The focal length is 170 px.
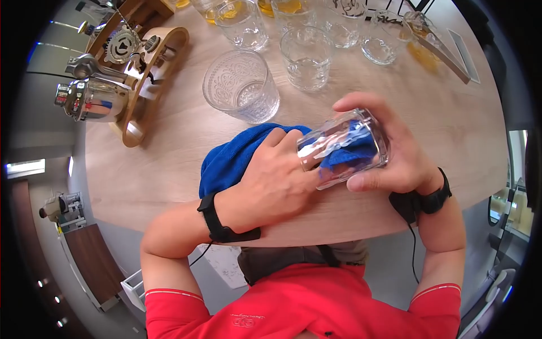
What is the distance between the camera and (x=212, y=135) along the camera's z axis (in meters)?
0.279

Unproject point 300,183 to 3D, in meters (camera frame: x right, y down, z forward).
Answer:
(0.029, 0.017, 0.186)

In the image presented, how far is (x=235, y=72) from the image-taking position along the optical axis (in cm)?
20.8

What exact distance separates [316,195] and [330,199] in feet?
0.080

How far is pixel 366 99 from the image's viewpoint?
13.5cm

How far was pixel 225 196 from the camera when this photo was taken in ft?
0.702

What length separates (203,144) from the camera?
282mm

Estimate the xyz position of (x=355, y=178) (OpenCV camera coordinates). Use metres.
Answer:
(0.080, 0.010, 0.157)

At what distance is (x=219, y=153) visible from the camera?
0.234m

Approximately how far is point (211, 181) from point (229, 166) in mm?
36

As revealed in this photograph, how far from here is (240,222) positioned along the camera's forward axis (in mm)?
204

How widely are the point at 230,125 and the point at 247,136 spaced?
0.202 feet

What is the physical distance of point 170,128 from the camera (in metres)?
0.291

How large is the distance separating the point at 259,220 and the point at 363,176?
13.0cm

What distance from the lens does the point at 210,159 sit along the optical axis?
0.240 meters

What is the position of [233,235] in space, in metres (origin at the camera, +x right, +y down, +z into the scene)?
(-0.054, 0.090, 0.214)

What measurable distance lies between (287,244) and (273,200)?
124mm

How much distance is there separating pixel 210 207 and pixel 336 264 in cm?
32.2
